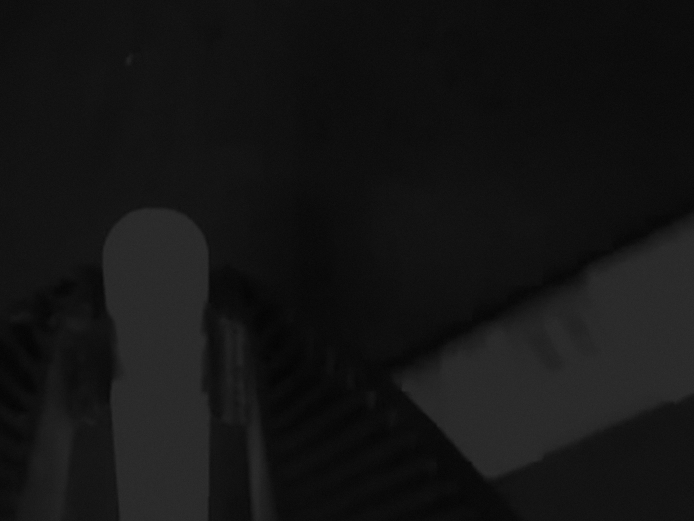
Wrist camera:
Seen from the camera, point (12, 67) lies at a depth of 13.4 cm.
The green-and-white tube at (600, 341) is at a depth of 15.0 cm.
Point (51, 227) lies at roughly 15.0 cm from the camera.
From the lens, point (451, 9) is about 13.2 cm away.
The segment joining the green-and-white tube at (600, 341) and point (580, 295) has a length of 0.7 cm.
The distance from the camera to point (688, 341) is 14.8 cm.
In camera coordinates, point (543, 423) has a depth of 15.4 cm.
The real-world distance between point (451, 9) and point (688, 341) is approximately 5.7 cm.
